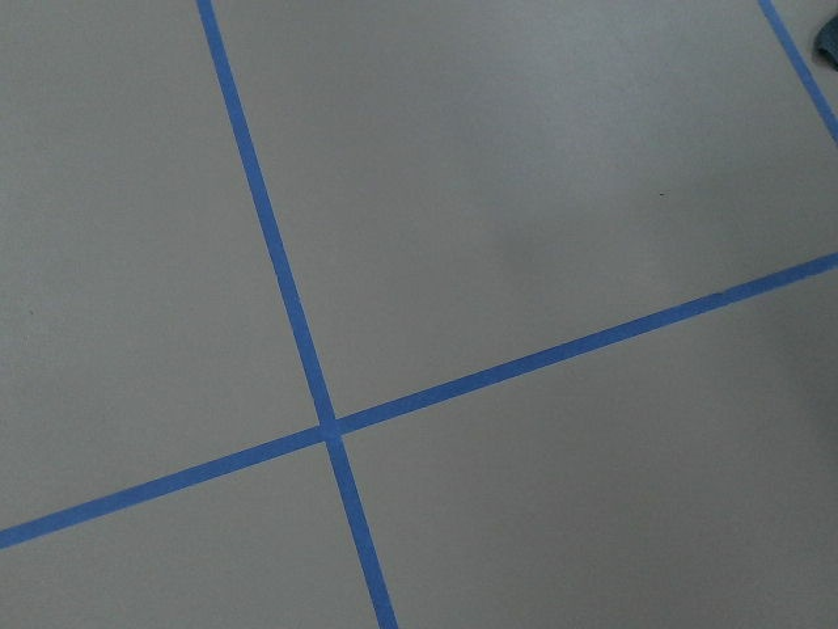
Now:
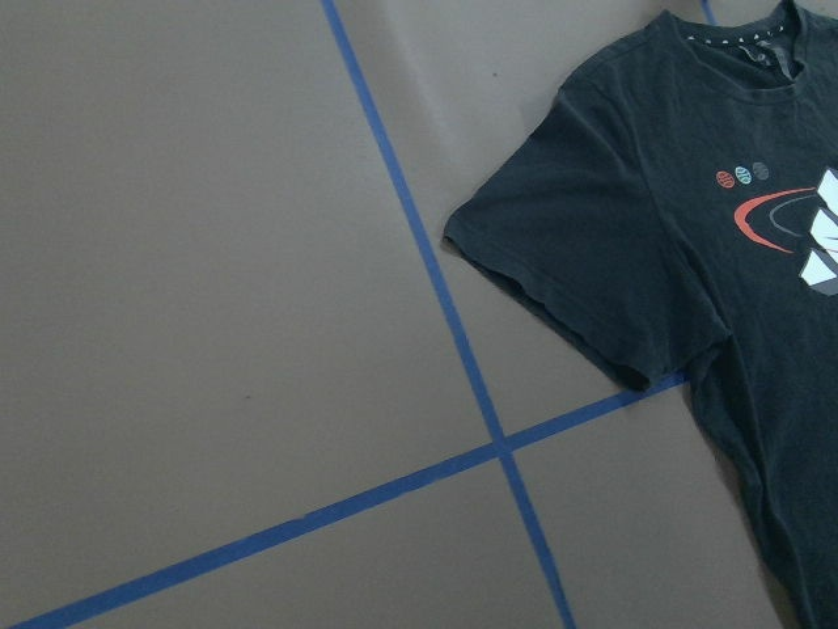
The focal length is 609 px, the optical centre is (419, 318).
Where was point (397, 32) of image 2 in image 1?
out of view
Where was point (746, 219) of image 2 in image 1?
out of view
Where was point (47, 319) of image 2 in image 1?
[491, 135]
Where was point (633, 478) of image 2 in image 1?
out of view
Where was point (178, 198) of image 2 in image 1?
[574, 30]
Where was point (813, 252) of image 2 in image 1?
out of view
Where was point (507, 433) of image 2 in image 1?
out of view
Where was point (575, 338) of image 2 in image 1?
out of view
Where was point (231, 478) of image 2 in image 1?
[655, 262]
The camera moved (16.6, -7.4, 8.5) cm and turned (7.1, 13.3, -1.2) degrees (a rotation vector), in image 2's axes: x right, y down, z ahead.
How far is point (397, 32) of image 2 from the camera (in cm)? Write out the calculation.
Same point in image 1: out of view, so can't triangulate
Estimated depth ≈ 50.2 cm
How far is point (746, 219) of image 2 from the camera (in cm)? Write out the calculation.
Same point in image 1: out of view, so can't triangulate
Estimated depth ≈ 53.0 cm
